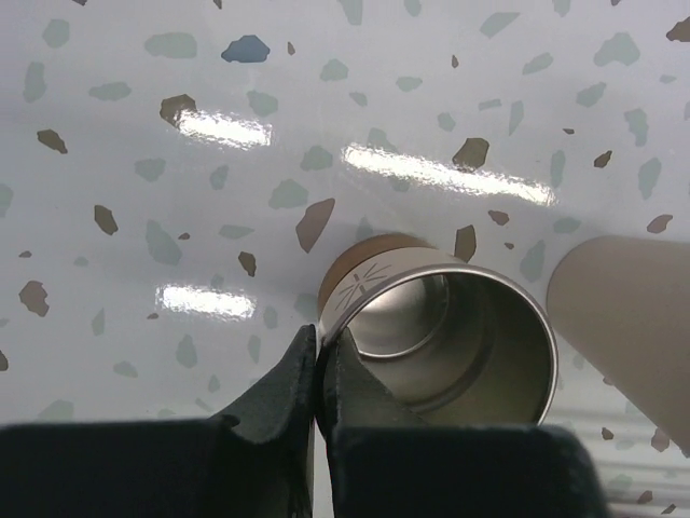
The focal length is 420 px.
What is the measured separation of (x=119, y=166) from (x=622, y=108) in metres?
0.233

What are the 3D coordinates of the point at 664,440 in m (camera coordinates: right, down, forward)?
(0.185, 0.106, 0.246)

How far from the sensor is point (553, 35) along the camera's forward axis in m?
0.188

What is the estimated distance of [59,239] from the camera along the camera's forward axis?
186 millimetres

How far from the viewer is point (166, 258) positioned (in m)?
0.193

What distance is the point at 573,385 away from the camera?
0.231 m

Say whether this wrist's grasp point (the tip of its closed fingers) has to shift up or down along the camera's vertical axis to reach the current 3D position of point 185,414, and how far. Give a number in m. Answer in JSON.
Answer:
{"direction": "down", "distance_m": 0.053}

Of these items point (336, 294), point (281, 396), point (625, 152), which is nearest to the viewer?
point (281, 396)

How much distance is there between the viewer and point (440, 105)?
19.0 centimetres

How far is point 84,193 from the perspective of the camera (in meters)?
0.183

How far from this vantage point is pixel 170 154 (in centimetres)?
18.3

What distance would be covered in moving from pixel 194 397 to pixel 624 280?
20.1 cm

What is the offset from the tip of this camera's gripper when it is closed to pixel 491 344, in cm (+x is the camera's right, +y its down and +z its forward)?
(6.2, 0.8, 1.5)

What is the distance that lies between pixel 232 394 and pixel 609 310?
175 mm

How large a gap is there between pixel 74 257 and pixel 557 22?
0.794 feet

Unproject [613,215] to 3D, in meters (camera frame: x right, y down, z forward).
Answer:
(0.132, -0.024, 0.210)

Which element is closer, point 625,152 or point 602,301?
point 602,301

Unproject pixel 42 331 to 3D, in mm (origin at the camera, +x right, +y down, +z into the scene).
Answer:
(-145, 32, 195)

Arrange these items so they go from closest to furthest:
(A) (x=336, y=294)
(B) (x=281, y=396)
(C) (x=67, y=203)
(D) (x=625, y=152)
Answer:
(B) (x=281, y=396), (A) (x=336, y=294), (C) (x=67, y=203), (D) (x=625, y=152)

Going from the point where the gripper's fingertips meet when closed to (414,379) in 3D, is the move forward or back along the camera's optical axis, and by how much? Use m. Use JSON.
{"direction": "forward", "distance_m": 0.033}

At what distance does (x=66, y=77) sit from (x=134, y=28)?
35mm

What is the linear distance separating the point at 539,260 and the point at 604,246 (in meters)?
0.029

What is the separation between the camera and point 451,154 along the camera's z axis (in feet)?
0.640

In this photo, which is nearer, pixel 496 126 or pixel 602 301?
pixel 602 301

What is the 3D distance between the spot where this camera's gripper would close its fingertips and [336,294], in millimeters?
14

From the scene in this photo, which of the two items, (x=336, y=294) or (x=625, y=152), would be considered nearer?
(x=336, y=294)

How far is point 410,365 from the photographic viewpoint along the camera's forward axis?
0.191 metres
